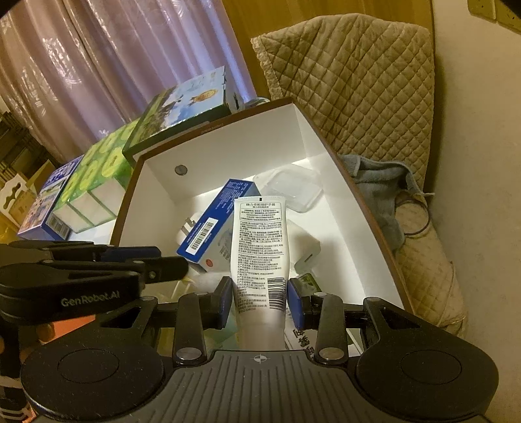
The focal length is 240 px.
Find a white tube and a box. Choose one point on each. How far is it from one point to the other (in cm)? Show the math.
White tube: pixel (259, 240), depth ≈ 16.6 cm
Box: pixel (207, 246), depth ≈ 25.7 cm
Gap across the image ≈ 5.7 cm
Depth gap = 25.7 − 16.6 = 9.1 cm
Total distance = √(gap across the image² + depth gap²) = √(5.7² + 9.1²) = 10.7 cm
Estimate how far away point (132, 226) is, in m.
0.27
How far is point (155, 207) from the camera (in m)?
0.34
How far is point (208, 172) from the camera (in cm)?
38.1
